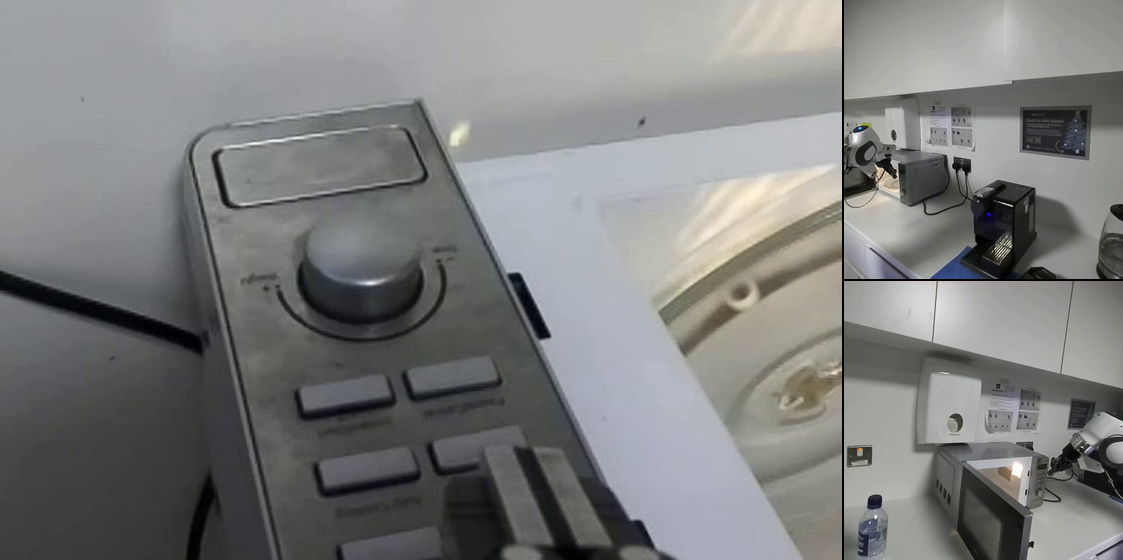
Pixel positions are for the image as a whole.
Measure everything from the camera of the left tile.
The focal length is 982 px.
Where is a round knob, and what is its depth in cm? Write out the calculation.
Position in the image: (360, 268)
Opposite edges: (297, 269), (422, 269)
Size in pixels = 422 - 297 = 125 px
Physical size ~ 3.2 cm
Depth = focal length * physical size / size in pixels = 982 * 3.2 / 125 = 25.1 cm
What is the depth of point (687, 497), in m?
0.253
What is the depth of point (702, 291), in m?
0.357
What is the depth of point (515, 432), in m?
0.231
